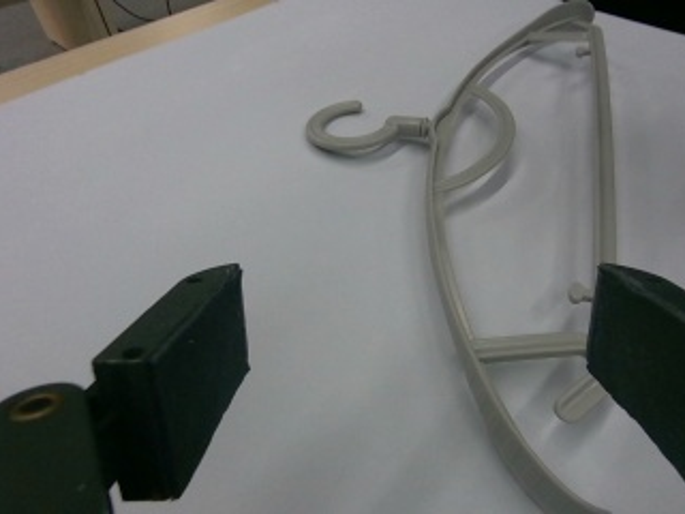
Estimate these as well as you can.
A string stretched from the surface at (662, 56) to the surface at (238, 125) would measure 14.1 inches.
Along the camera's viewing axis, the surface at (270, 452) is 7.2 inches out.
Between the surface at (525, 144) and the surface at (298, 221), the greater distance from the camera belongs to the surface at (525, 144).
